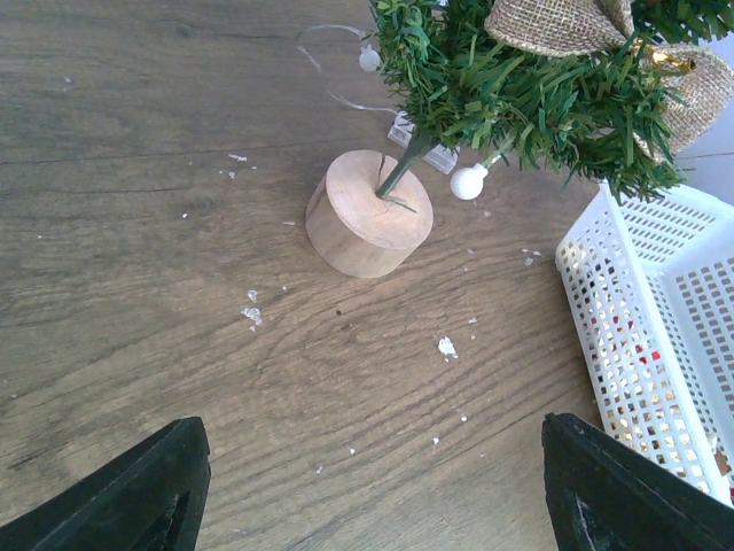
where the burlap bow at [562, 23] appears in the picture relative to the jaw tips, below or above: above
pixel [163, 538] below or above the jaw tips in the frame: below
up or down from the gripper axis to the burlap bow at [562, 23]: up
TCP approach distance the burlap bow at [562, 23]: 12cm
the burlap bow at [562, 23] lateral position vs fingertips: right 7cm
